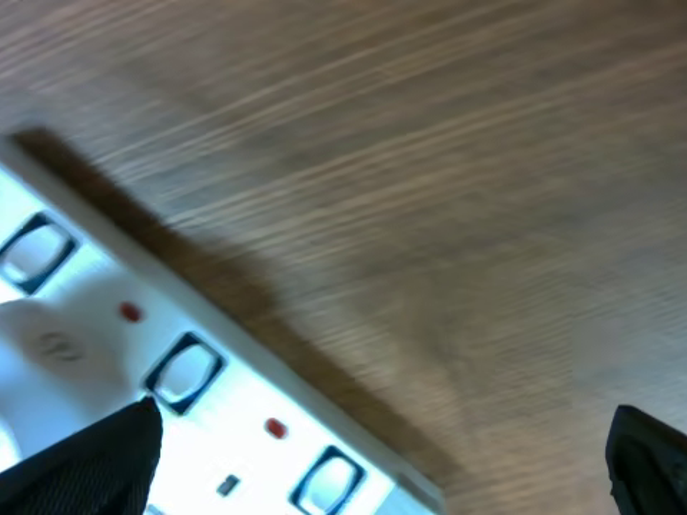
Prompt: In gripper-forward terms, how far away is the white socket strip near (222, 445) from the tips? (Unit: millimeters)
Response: 26

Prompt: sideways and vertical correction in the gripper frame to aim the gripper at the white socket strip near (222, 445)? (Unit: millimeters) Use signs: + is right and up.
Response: -47, -34

